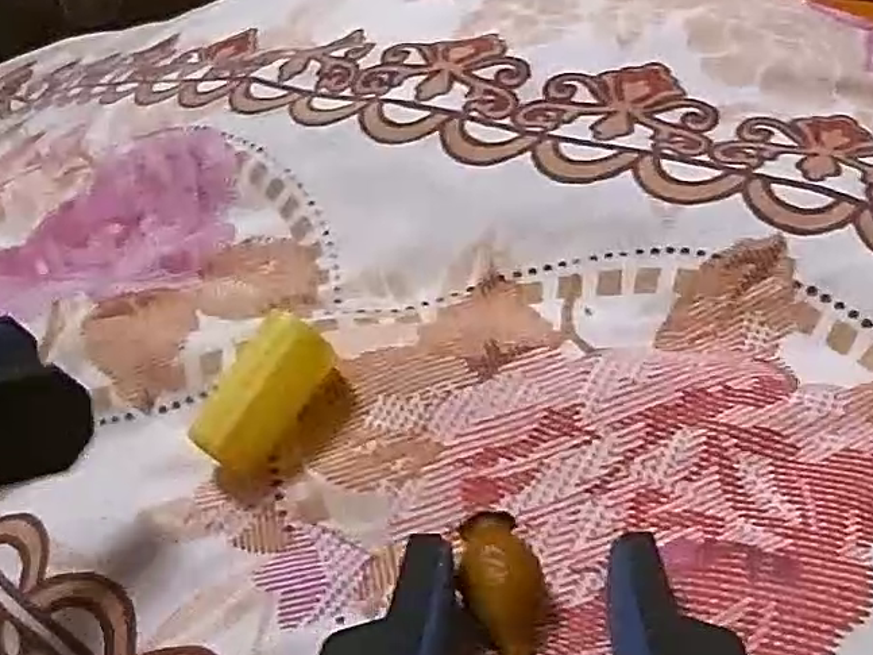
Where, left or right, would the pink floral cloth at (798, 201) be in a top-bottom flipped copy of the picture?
Right.
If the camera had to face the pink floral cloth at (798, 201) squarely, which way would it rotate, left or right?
Right.
